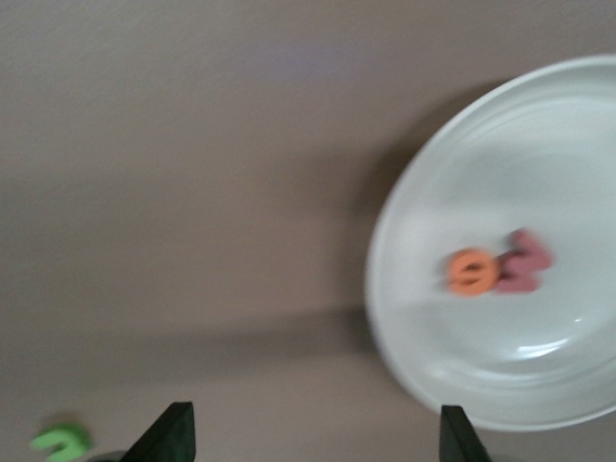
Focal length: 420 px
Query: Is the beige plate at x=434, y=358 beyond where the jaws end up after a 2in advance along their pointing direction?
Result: yep
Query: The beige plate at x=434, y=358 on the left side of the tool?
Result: nope
